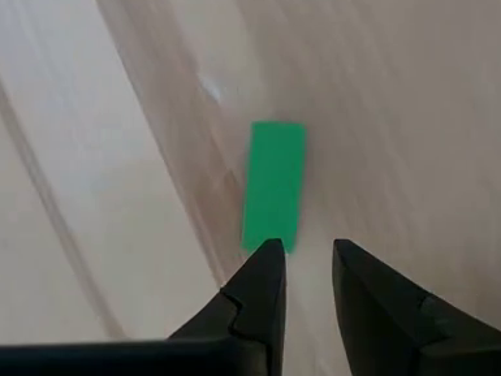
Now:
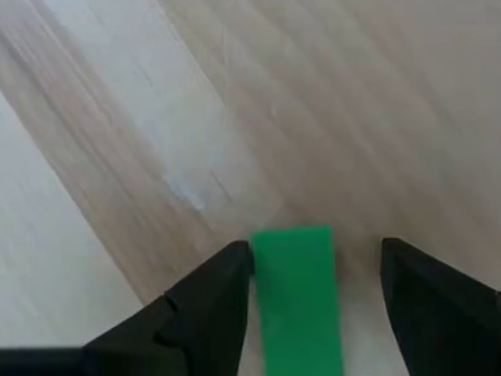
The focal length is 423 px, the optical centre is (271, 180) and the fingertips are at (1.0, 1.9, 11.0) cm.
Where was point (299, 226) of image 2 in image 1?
[283, 122]
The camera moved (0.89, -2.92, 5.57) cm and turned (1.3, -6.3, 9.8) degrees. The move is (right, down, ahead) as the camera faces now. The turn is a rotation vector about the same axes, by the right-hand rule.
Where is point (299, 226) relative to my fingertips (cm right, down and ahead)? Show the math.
In image 1: (283, 122)
Lens distortion: small
Without the rotation = (283, 122) rotated by (-1.3, 6.3, -9.8) degrees = (320, 126)
Parallax in y = 126 - 226 = -100 px
Pixels from centre = 126 - 180 = -54 px
Depth = (focal length * move down - pixels from centre * move ahead) / parallax = (423 * (-2.92) - (-54) * 5.57) / (-100) = (-1235.16 - (-300.78)) / (-100) = -934.38 / (-100) = 9.3 cm
Right of the camera = (x - centre x) * depth / focal length = (299 - 271) * 9.3 / 423 = 0.6 cm
Down from the camera = (y - centre y) * depth / focal length = (226 - 180) * 9.3 / 423 = 1.0 cm
Offset = (right, down, depth) - fingertips = (0.6, 1.0, 9.3) - (1.0, 1.9, 11.0) = (-0.4, -0.9, -1.7) cm
If I closed now, would that point be between the fingertips? maybe
